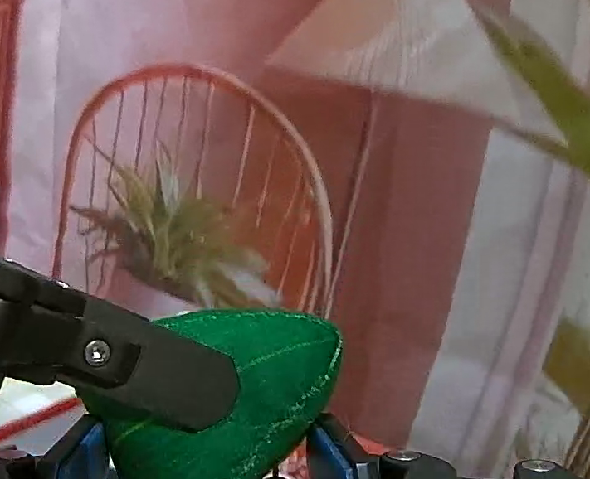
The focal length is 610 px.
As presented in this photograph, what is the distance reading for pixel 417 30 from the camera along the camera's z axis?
511mm

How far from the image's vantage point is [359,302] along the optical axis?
573 mm

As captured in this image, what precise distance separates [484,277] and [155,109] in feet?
1.33

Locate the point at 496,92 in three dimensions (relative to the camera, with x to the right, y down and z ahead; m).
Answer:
(0.167, -0.121, 0.482)

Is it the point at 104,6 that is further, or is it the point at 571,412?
the point at 104,6

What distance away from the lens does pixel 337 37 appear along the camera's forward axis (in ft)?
1.82

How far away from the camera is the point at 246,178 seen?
24.76 inches

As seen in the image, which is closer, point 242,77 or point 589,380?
point 589,380

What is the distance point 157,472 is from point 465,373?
446 millimetres

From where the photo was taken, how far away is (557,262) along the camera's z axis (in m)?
0.47

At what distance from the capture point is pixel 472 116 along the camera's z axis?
496 millimetres

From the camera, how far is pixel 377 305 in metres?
0.56

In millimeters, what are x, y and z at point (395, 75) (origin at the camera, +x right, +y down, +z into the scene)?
(90, -143, 529)

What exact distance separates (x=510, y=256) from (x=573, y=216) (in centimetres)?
6.4

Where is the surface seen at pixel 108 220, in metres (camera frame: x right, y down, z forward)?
(-0.232, -0.025, 0.753)

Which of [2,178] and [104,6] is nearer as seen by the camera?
[104,6]

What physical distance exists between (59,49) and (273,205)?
0.40 metres

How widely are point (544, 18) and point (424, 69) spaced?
0.12m

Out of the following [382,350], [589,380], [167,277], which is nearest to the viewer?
[589,380]

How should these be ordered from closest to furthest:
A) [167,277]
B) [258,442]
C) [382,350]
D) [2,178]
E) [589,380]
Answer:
[258,442] < [589,380] < [382,350] < [167,277] < [2,178]

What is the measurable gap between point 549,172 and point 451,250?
0.11 m

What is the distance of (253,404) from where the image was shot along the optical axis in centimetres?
12.4

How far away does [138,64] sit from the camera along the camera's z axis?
69.4cm
